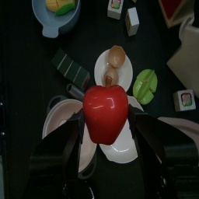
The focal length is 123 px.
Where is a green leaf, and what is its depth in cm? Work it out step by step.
Pixel: (145, 82)
Edges: (135, 83), (155, 90)
Size in the image = √((155 - 135)² + (90 - 83)²) = 21 px
Actual size ≈ 5.4 cm
Depth = focal length × actual size / size in the image = 123 × 5.4 / 21 = 31.6 cm
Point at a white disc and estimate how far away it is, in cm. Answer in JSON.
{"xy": [117, 152], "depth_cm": 28.4}
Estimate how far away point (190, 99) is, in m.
0.294
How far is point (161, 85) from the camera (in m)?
0.320
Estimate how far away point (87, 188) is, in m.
0.268
